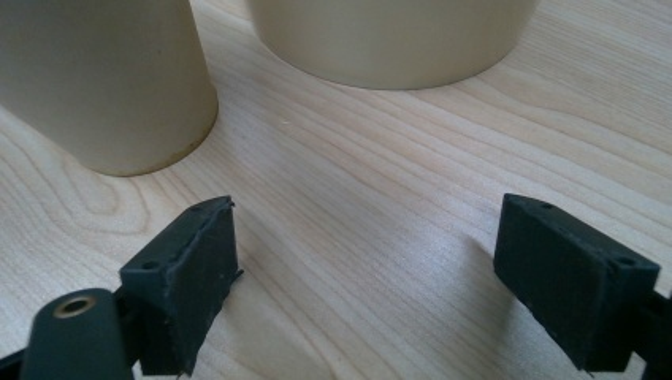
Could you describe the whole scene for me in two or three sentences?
Two smooth beige objects with rounded bases stand on a light wood-grain surface, both cut off by the top of the picture. In the foreground, two dark gripper fingers reach in from the lower left and lower right. The surface between the fingers is empty.
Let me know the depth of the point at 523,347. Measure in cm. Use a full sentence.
The distance between the lens and the point at 523,347 is 9.1 cm.
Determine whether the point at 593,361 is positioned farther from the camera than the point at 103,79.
No
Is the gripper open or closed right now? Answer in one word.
Open
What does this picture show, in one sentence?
It shows a close view of a robot gripper's two dark fingers over a pale wood-grain surface, with two beige, round-based objects behind them.
